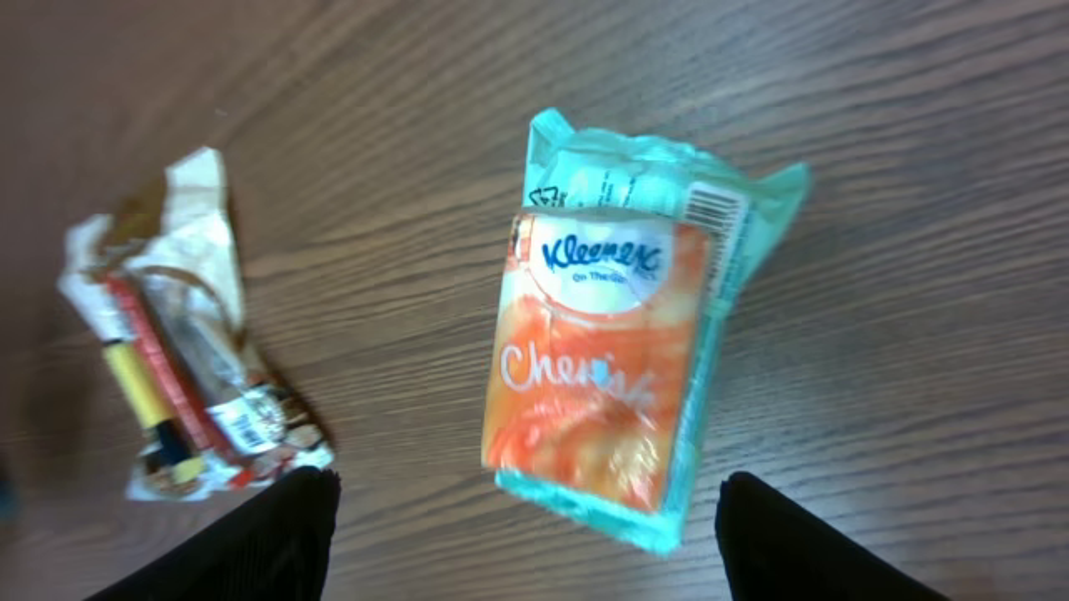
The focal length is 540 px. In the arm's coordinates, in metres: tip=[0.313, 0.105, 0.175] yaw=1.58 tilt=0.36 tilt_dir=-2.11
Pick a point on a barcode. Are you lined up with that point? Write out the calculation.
Barcode: at (714, 211)
Going straight down, the gripper lands at: (590, 387)
Offset right in the picture ~ 0.027 m
Offset up in the picture ~ 0.045 m
Picture right, in the arm's axes = (cos(yaw), sin(yaw)) = (cos(1.58), sin(1.58)) = (-0.009, 1.000)
Picture up, in the arm's axes = (-sin(yaw), cos(yaw)) = (-1.000, -0.009)
Move = offset right * picture right + offset up * picture up = 0.027 * (-0.009, 1.000) + 0.045 * (-1.000, -0.009) = (-0.045, 0.027) m
New position = tip + move = (0.313, 0.105) + (-0.045, 0.027) = (0.268, 0.132) m
Length of the move = sqrt((-0.045)**2 + 0.027**2) = 0.052 m
Lined up (within 0.02 m)? 0.052 >= 0.02, so no
